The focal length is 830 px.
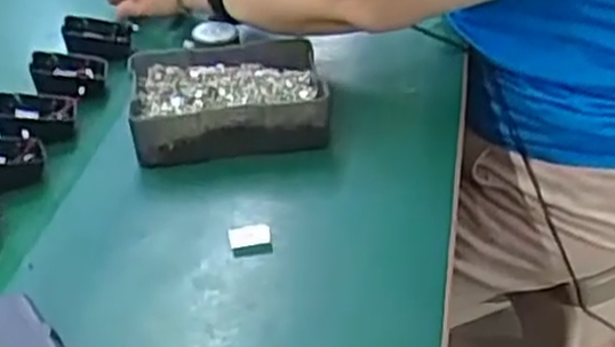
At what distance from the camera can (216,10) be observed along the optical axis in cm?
88.2

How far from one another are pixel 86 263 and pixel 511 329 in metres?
0.96

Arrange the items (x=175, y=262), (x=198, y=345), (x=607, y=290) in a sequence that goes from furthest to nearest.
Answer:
(x=607, y=290)
(x=175, y=262)
(x=198, y=345)

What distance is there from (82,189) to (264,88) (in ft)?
0.57

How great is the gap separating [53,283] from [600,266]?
601mm

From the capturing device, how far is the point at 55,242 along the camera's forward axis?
60.7 cm

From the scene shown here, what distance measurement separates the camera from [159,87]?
735 millimetres

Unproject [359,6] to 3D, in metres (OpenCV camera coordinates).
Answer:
(0.046, -0.147, 0.755)

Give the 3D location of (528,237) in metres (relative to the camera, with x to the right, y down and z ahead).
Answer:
(0.235, 0.069, 0.883)

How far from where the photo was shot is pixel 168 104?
2.354ft

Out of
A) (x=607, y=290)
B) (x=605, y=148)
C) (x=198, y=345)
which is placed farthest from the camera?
(x=607, y=290)

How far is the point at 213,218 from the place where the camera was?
61.8 centimetres

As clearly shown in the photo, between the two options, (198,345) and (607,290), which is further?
(607,290)

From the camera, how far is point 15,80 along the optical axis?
1193 mm

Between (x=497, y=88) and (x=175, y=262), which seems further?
(x=497, y=88)

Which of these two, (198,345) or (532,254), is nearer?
(198,345)

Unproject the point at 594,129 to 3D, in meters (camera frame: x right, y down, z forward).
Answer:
(0.274, -0.040, 0.805)

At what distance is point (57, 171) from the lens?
694mm

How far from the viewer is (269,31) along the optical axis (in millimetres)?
808

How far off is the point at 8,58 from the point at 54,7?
16.8 centimetres

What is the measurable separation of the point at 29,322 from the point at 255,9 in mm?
400

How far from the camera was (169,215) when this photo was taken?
24.66 inches

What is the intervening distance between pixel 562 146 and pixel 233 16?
1.138 feet
